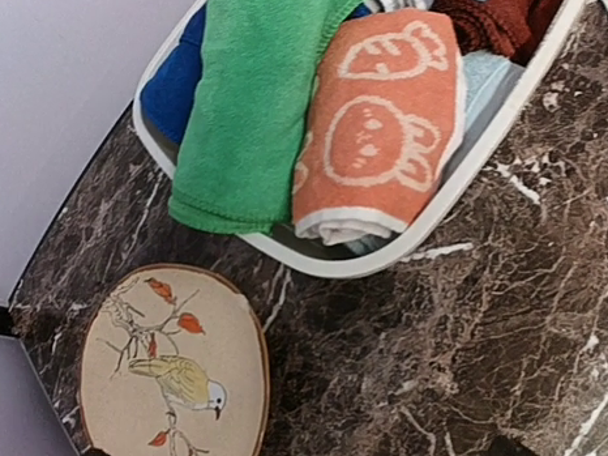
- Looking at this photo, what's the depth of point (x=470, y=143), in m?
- ~0.233 m
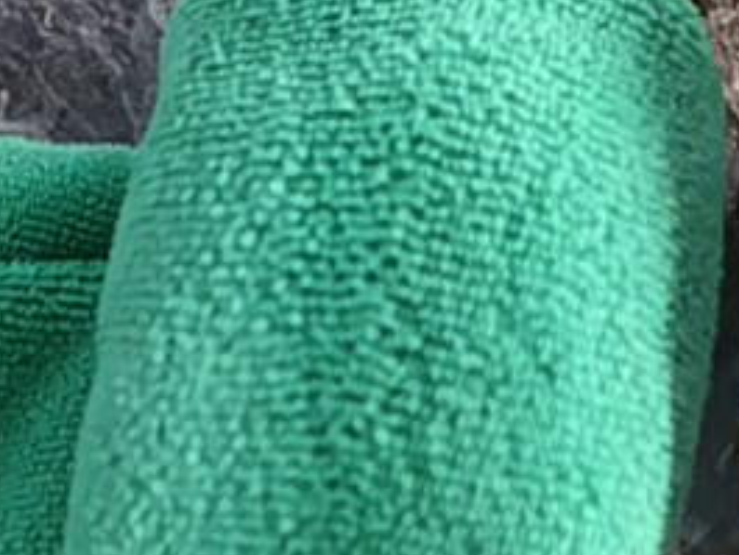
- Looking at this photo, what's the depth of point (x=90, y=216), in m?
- ~0.117 m
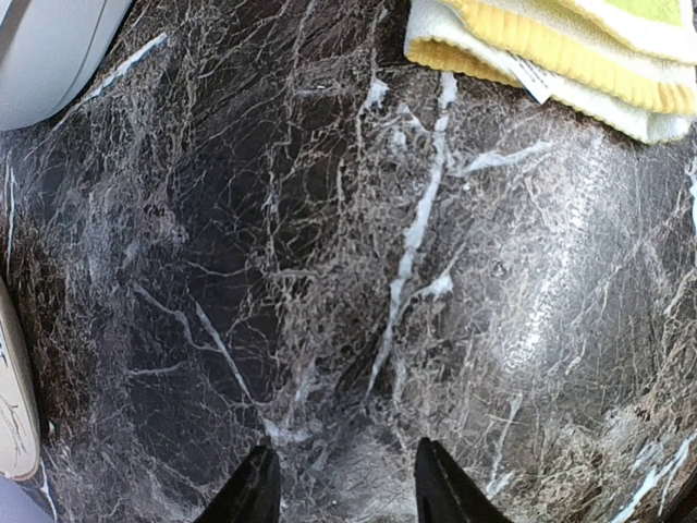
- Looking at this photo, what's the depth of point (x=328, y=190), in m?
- ~0.128 m
